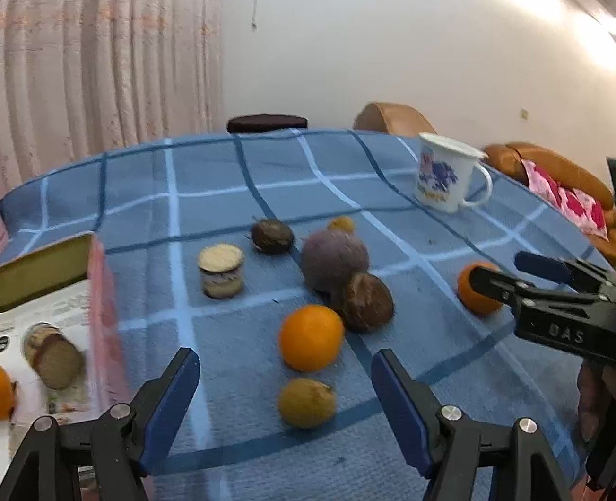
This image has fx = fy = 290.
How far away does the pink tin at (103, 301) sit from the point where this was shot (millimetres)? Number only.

147

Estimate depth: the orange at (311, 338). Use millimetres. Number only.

145

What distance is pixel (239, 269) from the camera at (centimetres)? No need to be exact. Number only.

20

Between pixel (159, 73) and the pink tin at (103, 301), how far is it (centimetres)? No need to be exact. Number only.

184

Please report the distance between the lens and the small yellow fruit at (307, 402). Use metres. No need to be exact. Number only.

0.12

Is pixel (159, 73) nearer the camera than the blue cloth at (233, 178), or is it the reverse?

blue cloth at (233, 178)

